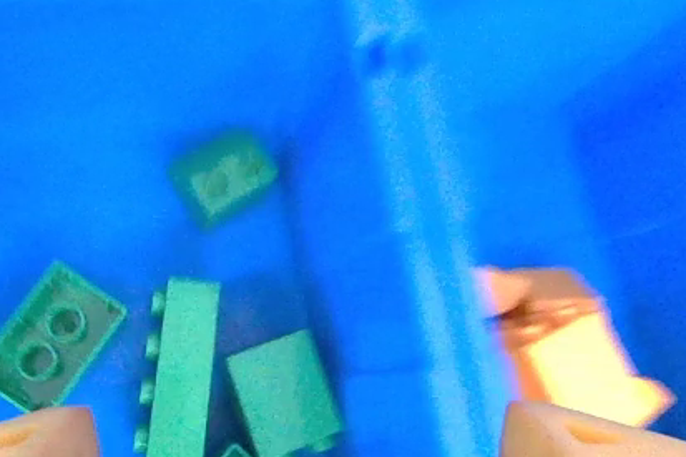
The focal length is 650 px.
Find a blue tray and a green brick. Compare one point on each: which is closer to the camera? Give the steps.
Blue tray: pixel (590, 112), depth ≈ 31.1 cm
Green brick: pixel (67, 319), depth ≈ 23.8 cm
Compare the depths: 23.8 < 31.1
Closer: green brick
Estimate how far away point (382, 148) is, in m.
0.181
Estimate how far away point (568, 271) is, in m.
0.287
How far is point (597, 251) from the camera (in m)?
0.306
